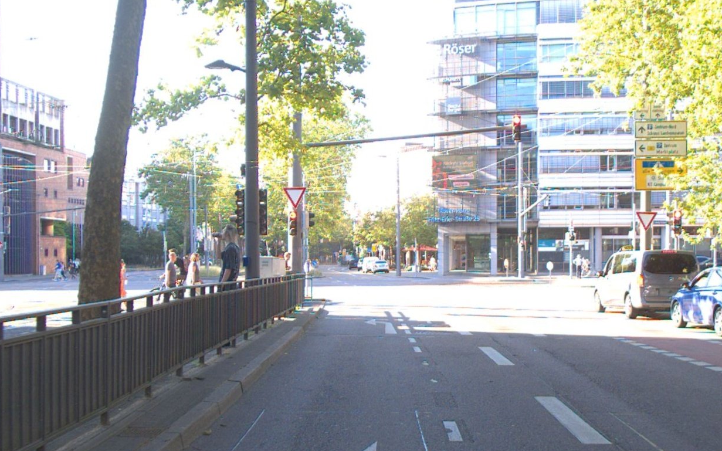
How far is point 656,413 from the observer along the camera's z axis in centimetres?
949

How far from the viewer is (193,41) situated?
2325cm

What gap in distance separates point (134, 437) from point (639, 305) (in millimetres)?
20550

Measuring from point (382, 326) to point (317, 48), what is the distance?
639 centimetres

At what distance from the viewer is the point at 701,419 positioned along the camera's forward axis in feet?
29.9

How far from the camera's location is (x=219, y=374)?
11.1 meters

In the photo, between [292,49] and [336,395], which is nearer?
[336,395]

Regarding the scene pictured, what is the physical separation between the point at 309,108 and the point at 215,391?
601 inches

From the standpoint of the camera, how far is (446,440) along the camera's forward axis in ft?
26.5

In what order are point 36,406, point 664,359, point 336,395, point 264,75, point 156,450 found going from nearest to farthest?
point 36,406
point 156,450
point 336,395
point 664,359
point 264,75

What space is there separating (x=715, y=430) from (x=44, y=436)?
19.2 ft

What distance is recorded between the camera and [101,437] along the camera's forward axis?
736cm

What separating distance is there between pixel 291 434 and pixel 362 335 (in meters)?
10.8

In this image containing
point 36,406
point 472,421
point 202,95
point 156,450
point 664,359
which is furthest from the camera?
point 202,95

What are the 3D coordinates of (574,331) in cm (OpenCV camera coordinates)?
(466, 221, 2038)

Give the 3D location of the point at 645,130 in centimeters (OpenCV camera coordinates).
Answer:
(1109, -354, 3648)

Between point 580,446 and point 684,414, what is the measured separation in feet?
7.10

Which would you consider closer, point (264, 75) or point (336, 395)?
point (336, 395)

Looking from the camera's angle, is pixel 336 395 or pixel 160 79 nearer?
pixel 336 395

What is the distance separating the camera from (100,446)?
7.11 meters

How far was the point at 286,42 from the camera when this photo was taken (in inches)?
814

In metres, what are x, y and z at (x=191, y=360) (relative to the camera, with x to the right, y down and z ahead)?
(-1.97, 1.50, 11.13)

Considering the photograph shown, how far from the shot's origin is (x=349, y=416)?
30.7ft
